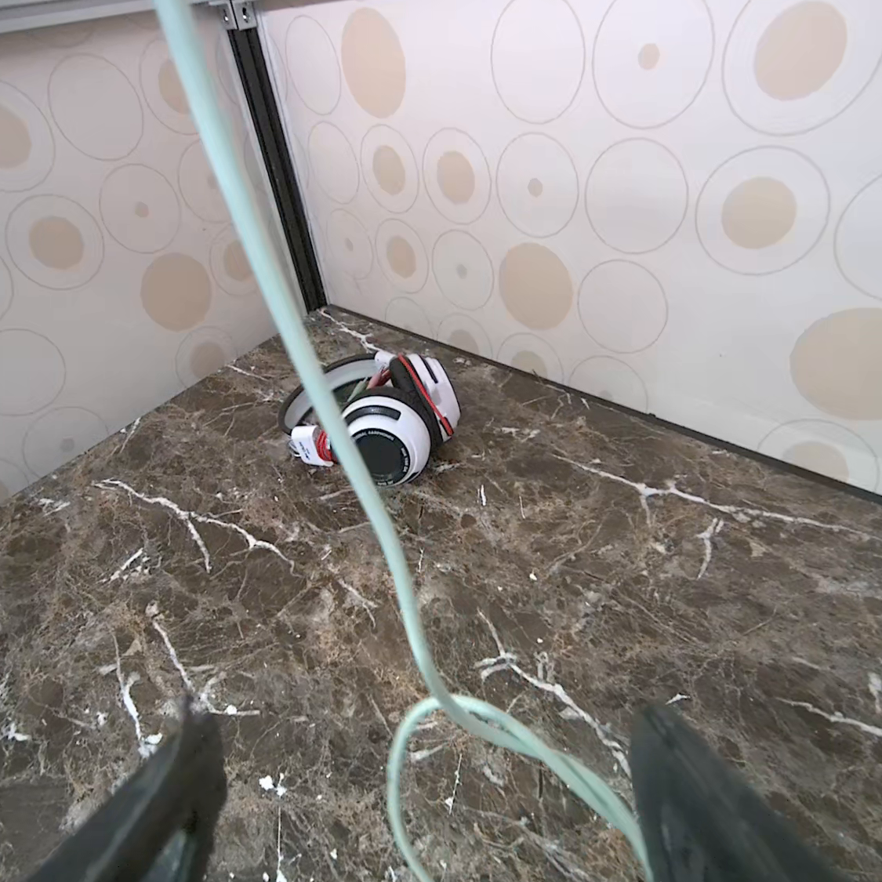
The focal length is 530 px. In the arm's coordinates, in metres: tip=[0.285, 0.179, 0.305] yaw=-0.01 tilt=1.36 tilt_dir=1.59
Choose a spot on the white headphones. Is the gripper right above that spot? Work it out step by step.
White headphones: at (402, 411)
Spot straight below the gripper: below the image
Gap right in the image ≈ -0.046 m
Gap up in the image ≈ 0.370 m
Image right, in the arm's axes = (cos(yaw), sin(yaw)) = (cos(-0.01), sin(-0.01)) = (1.000, -0.010)
Image up, in the arm's axes = (-sin(yaw), cos(yaw)) = (0.010, 1.000)
Move = gap right × image right + gap up × image up = -0.046 × (1.000, -0.010) + 0.370 × (0.010, 1.000) = (-0.042, 0.370) m
New position = tip + move = (0.285, 0.179) + (-0.042, 0.370) = (0.243, 0.549) m
Distance to move = √((-0.042)² + 0.370²) = 0.372 m
Lined up (within 0.02 m)? 0.372 ≥ 0.02, so no
